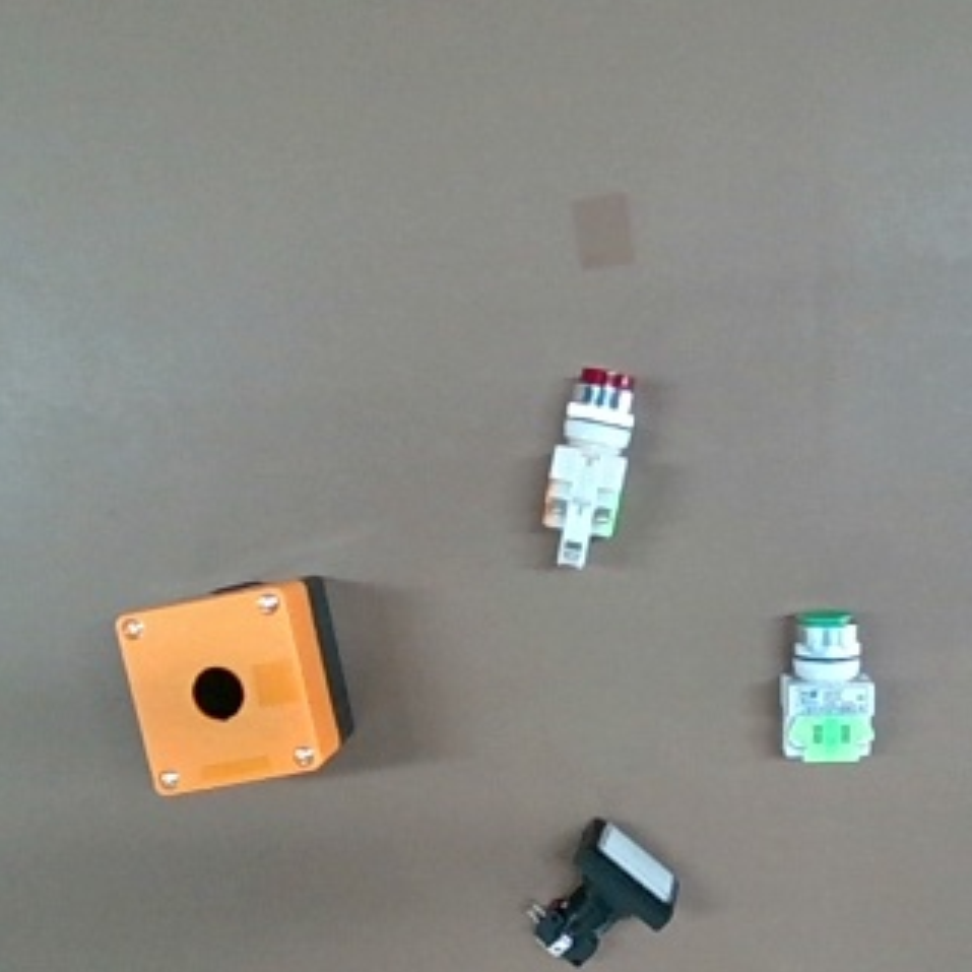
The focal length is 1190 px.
I'm curious how wide the orange box is. Answer in inches. Just the number. Answer: 3.4
